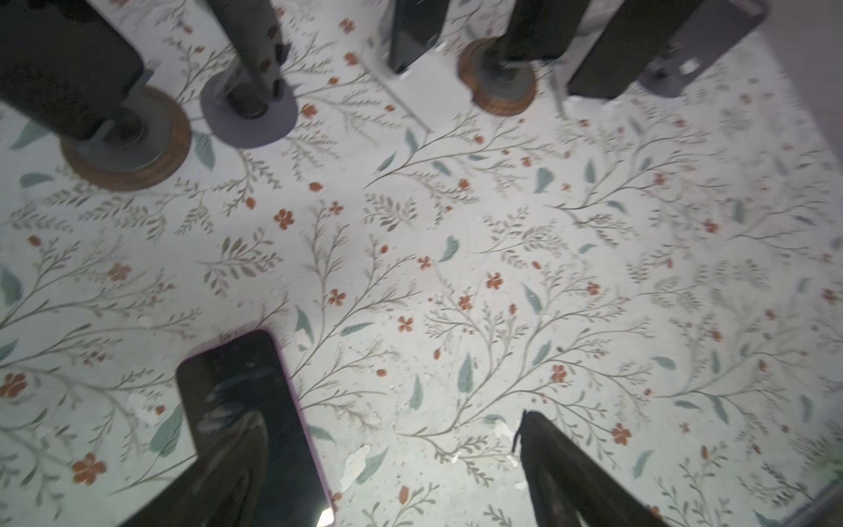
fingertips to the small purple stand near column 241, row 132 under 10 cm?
No

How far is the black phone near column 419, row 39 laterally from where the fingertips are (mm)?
Right 25 mm

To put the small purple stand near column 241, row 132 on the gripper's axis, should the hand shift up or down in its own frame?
Up

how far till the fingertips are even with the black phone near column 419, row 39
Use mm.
260 mm

